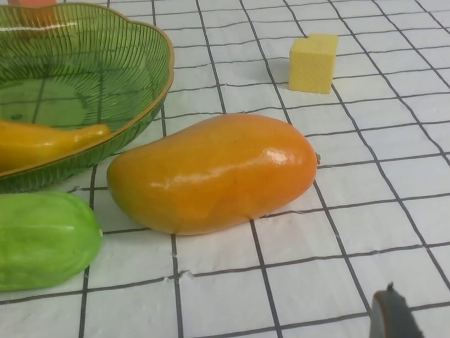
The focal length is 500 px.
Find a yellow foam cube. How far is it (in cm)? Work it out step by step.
Pixel: (312, 51)
Edge pixels: (308, 91), (315, 34)
Apparent size = sqrt((315 - 308)**2 + (91 - 34)**2) = 57 px
Physical size ~ 4.7 cm
Depth = focal length * physical size / apparent size = 500 * 4.7 / 57 = 41.2 cm
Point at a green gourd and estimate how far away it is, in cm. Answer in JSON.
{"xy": [17, 239], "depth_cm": 23.8}
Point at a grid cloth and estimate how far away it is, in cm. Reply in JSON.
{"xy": [444, 206], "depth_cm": 31.4}
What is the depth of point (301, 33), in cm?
50.6
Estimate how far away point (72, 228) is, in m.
0.245
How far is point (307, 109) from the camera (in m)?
0.399
